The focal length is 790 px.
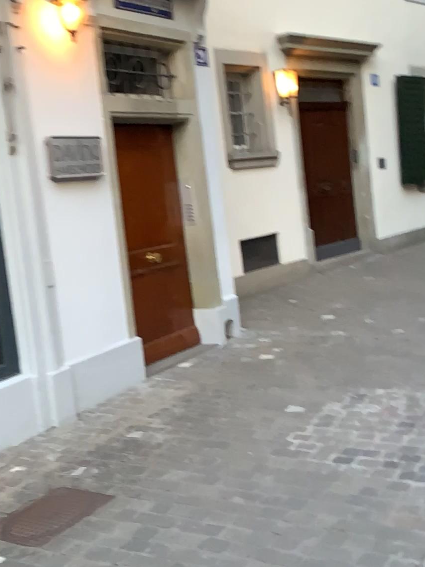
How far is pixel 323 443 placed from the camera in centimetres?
405

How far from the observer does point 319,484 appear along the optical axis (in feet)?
11.7

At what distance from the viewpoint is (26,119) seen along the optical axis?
15.3 ft

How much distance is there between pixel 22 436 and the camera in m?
4.55

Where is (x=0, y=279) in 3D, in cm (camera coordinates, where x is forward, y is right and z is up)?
(462, -126, 2)

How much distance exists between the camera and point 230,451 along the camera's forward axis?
4064mm

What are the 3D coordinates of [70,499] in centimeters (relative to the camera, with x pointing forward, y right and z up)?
(364, -65, -98)

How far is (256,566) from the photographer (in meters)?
2.92

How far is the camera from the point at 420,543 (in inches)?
118

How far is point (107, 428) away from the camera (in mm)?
4590

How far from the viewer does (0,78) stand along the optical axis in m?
4.51
